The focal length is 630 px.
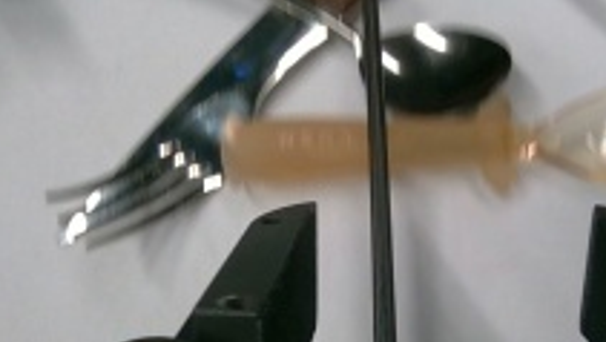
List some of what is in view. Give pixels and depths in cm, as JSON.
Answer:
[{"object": "black chopstick", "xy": [380, 334], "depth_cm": 14.9}]

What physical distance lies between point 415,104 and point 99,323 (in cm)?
10.4

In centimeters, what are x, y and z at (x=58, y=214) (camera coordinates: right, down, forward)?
(-7.2, 1.3, 19.9)

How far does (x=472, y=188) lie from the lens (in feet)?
0.546

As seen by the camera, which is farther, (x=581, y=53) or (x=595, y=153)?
(x=581, y=53)

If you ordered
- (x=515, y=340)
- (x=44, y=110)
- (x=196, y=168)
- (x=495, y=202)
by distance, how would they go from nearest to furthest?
(x=515, y=340), (x=495, y=202), (x=196, y=168), (x=44, y=110)

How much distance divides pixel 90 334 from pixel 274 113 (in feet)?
0.267

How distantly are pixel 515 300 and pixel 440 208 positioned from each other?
3.2 cm

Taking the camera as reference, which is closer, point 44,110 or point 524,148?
point 524,148

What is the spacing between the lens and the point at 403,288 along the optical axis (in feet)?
0.513

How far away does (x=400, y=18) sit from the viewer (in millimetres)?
206

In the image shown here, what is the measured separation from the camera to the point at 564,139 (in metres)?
0.164

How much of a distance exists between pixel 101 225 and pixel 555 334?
13.1cm

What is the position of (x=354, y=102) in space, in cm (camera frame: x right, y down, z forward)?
(1.6, -2.1, 19.2)

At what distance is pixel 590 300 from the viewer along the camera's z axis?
0.096 m

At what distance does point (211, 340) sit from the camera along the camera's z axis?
0.237ft

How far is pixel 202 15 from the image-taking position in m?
0.231

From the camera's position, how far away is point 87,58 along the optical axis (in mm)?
233
